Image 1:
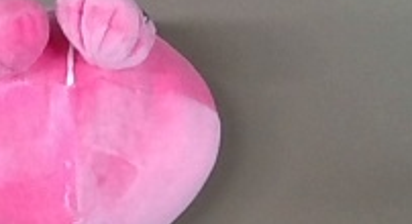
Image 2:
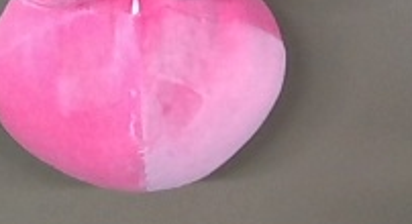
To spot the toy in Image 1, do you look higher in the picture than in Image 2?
no

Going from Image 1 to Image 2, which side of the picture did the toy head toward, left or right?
right

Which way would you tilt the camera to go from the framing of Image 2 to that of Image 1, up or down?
up

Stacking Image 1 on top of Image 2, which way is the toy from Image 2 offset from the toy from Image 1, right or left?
right

